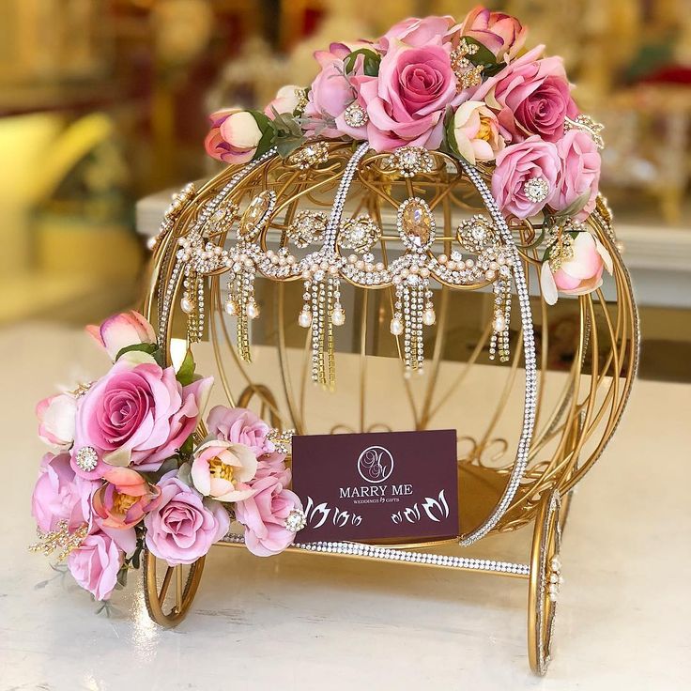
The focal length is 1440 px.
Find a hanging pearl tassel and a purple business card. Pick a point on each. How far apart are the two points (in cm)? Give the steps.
Hanging pearl tassel: pixel (412, 319), depth ≈ 76.0 cm
Purple business card: pixel (376, 484), depth ≈ 79.7 cm
Gap across the image ≈ 9.2 cm
Depth gap = 79.7 - 76.0 = 3.7 cm
Total distance = sqrt(gap across the image^2 + depth gap^2) = sqrt(9.2^2 + 3.7^2) = 9.9 cm
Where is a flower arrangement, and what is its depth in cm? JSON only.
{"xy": [453, 119], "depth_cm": 75.5}
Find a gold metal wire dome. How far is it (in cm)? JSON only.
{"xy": [374, 352], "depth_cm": 88.6}
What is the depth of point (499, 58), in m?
0.787
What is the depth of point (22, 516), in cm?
95.7
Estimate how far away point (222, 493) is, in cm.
75.7
